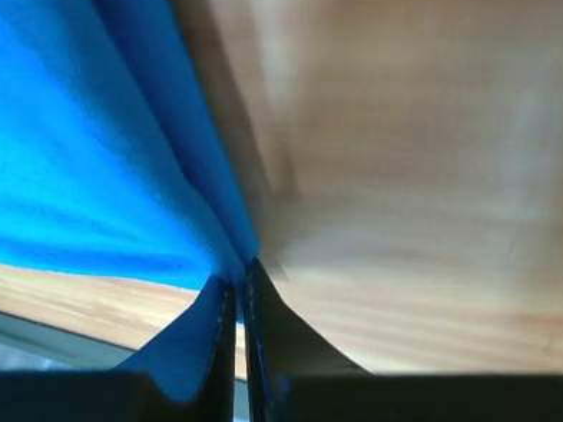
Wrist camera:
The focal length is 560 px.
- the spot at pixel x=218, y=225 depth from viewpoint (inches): 4.8
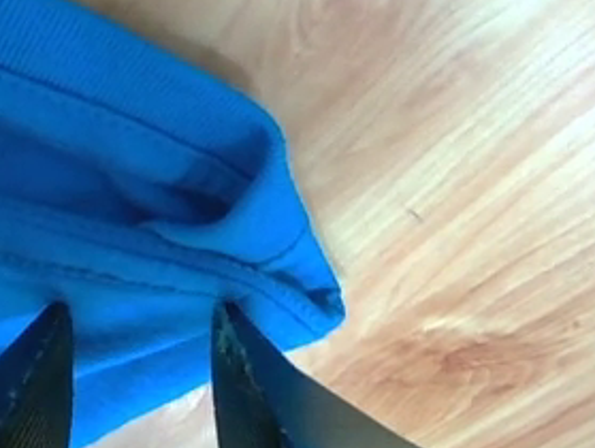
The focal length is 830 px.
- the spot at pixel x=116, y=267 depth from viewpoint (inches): 5.3
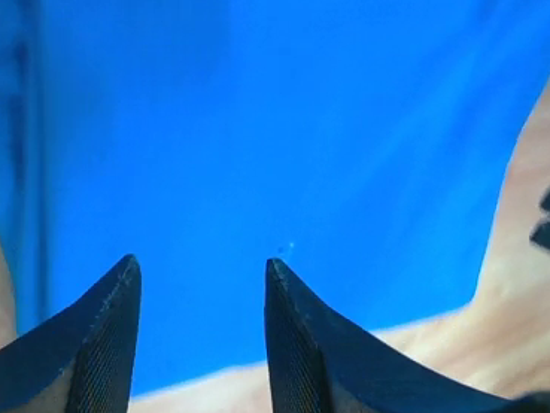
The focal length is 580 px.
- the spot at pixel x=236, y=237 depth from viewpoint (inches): 9.2
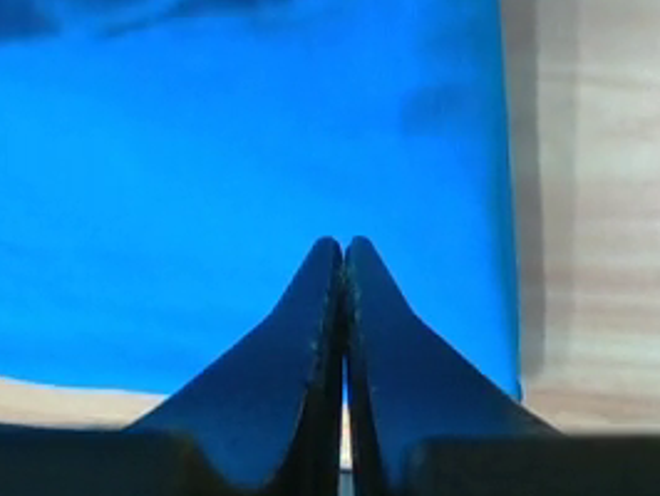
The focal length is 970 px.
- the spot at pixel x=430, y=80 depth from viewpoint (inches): 6.1
